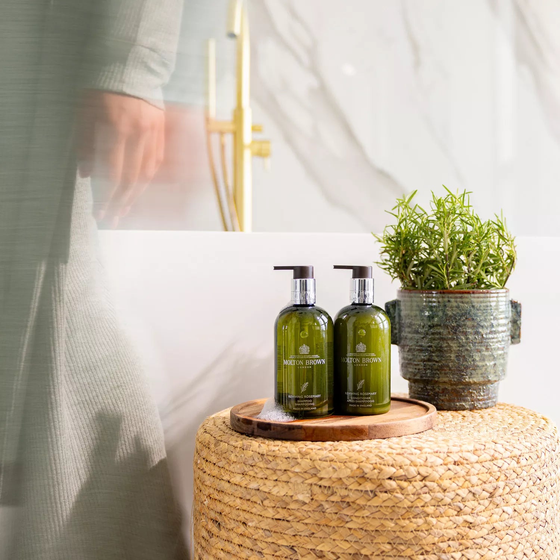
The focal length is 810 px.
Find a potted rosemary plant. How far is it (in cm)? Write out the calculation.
Pixel: (451, 299)
Opposite edges: (444, 187), (464, 408)
Apparent size = sqrt((464 - 444)^2 + (408 - 187)^2) = 222 px
True size ≈ 30.4 cm
Depth = focal length * true size / apparent size = 810 * 30.4 / 222 = 110.9 cm
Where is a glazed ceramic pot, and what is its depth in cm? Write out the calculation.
Pixel: (454, 344)
Opposite edges: (385, 310), (506, 365)
Apparent size = sqrt((506 - 385)^2 + (365 - 310)^2) = 133 px
True size ≈ 17.9 cm
Depth = focal length * true size / apparent size = 810 * 17.9 / 133 = 109.0 cm
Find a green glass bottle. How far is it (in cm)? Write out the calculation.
Pixel: (303, 351)
Opposite edges: (300, 266), (307, 417)
Apparent size = sqrt((307 - 300)^2 + (417 - 266)^2) = 151 px
True size ≈ 18.1 cm
Depth = focal length * true size / apparent size = 810 * 18.1 / 151 = 97.1 cm
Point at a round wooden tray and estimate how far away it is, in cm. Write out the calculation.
Pixel: (337, 425)
Opposite edges: (231, 426), (434, 420)
Apparent size = sqrt((434 - 231)^2 + (426 - 420)^2) = 203 px
True size ≈ 23.7 cm
Depth = focal length * true size / apparent size = 810 * 23.7 / 203 = 94.6 cm
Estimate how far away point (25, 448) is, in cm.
105.0
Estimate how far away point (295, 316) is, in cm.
96.6
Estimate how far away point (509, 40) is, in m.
1.480
